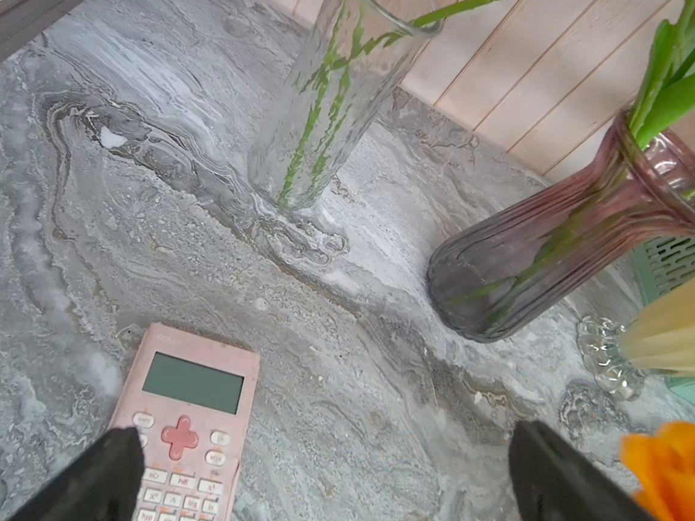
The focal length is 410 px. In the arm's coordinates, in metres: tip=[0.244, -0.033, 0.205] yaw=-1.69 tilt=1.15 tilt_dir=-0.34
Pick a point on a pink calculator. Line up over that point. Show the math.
Pink calculator: pixel (188, 427)
Spot straight below the gripper: (187, 490)
Offset right in the image ~ -0.005 m
Offset up in the image ~ 0.030 m
Image right, in the arm's axes = (cos(yaw), sin(yaw)) = (cos(-1.69), sin(-1.69)) = (-0.119, -0.993)
Image up, in the arm's axes = (-sin(yaw), cos(yaw)) = (0.993, -0.119)
Move = offset right * image right + offset up * image up = -0.005 * (-0.119, -0.993) + 0.030 * (0.993, -0.119) = (0.030, 0.001) m
New position = tip + move = (0.244, -0.033) + (0.030, 0.001) = (0.274, -0.032) m
Distance to move = sqrt(0.030**2 + 0.001**2) = 0.030 m
Already lined up (within 0.02 m)? 0.030 >= 0.02, so no
